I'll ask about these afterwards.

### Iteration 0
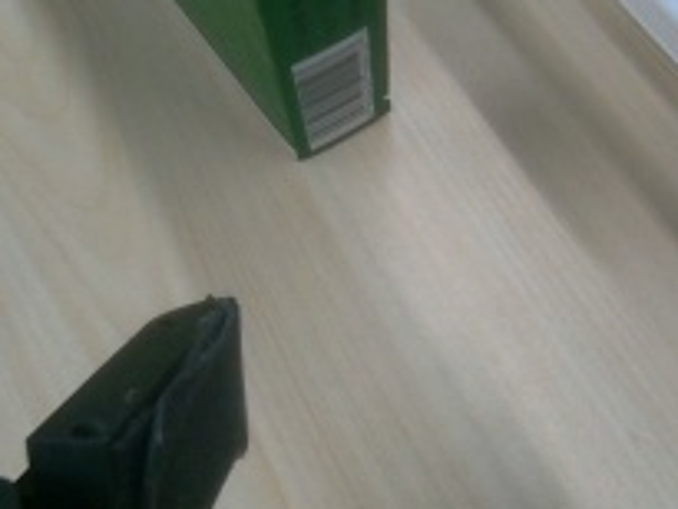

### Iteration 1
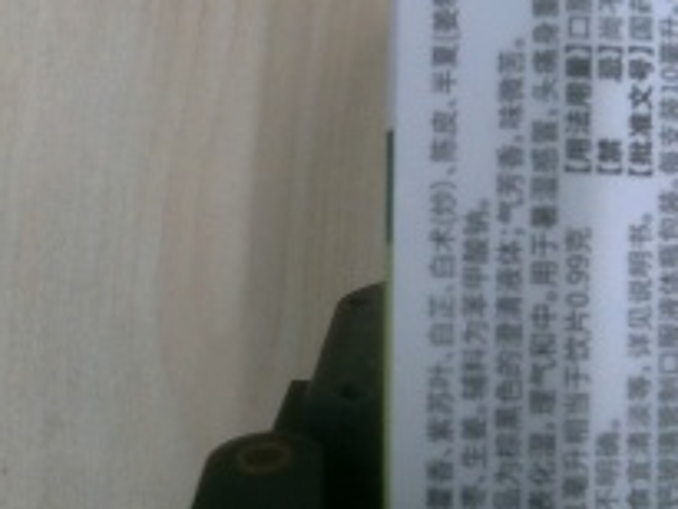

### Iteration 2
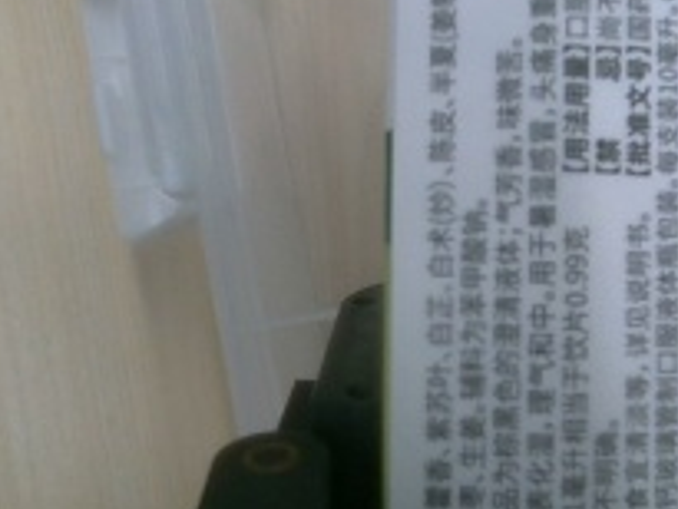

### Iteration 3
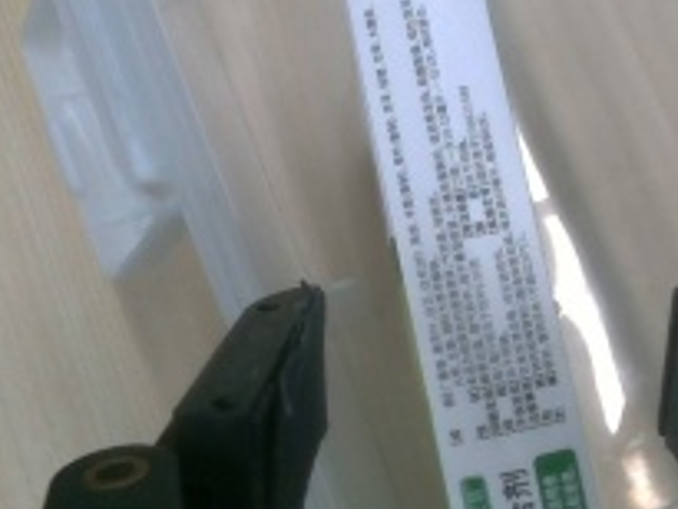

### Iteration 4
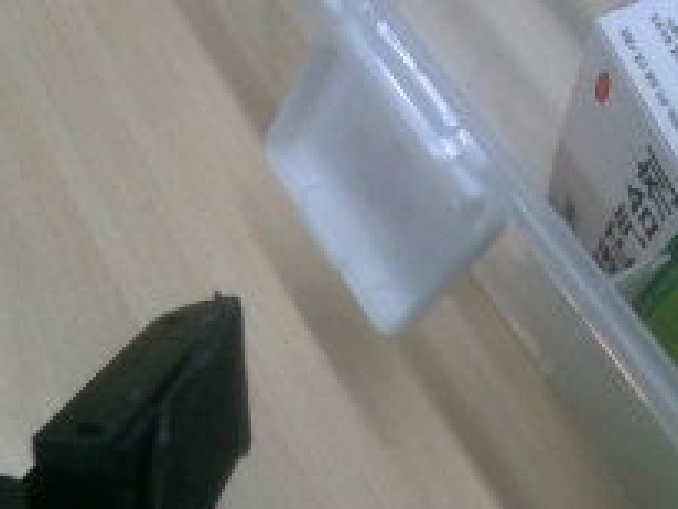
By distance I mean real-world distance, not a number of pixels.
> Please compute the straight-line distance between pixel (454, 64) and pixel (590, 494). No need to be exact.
Around 16 centimetres
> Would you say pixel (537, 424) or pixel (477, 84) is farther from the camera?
Pixel (477, 84)
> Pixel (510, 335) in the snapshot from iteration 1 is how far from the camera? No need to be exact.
Around 6 centimetres
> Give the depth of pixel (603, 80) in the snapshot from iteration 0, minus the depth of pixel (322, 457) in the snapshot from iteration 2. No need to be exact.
12 centimetres
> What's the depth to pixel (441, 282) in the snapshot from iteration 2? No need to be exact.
Around 6 centimetres
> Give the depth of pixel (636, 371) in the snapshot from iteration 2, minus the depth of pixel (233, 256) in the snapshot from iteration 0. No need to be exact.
-11 centimetres
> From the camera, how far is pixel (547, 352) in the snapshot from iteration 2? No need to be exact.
Around 6 centimetres
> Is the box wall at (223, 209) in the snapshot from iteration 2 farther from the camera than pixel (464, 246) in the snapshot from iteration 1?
Yep
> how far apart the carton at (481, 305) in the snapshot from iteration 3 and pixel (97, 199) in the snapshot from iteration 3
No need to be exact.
Around 10 centimetres
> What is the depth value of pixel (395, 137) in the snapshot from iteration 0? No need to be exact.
Around 18 centimetres
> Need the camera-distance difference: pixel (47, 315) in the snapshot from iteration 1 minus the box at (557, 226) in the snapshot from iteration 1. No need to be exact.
Around 9 centimetres
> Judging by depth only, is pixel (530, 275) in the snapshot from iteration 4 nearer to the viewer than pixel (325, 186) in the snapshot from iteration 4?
Nope
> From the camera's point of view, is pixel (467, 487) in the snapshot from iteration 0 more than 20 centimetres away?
Nope
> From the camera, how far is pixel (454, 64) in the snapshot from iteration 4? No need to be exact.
Around 27 centimetres
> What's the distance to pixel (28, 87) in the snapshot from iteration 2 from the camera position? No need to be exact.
Around 26 centimetres
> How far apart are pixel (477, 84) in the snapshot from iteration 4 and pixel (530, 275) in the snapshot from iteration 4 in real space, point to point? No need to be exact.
Around 8 centimetres
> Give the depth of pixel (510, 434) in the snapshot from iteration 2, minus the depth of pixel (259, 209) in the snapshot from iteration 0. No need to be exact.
-11 centimetres
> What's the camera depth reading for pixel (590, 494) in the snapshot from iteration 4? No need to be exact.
Around 21 centimetres
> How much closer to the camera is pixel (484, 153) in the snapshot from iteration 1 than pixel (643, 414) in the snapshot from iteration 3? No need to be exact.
16 centimetres
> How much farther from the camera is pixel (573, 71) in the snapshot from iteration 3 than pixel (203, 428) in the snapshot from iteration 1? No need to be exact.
9 centimetres
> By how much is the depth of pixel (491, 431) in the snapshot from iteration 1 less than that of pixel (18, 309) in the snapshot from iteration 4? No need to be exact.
20 centimetres
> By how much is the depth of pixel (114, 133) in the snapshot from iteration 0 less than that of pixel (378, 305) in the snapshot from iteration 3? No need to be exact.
4 centimetres
